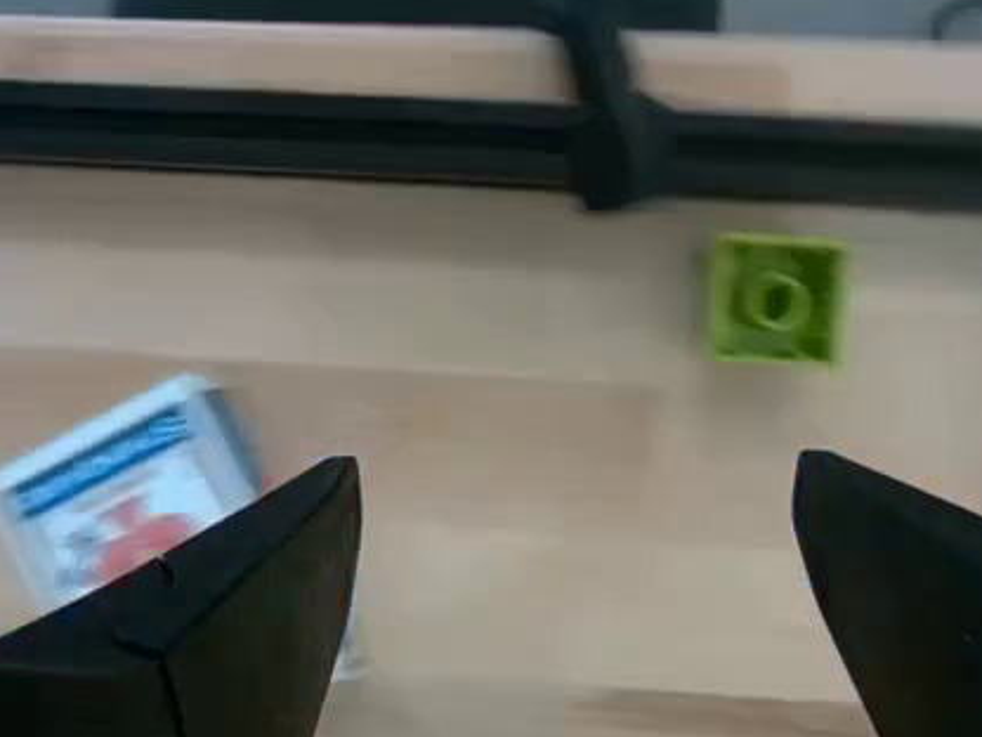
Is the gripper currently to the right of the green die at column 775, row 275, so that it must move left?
No
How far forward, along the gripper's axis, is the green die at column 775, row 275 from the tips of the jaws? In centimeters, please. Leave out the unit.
9.4
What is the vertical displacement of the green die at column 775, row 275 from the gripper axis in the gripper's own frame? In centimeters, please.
up: 0.9
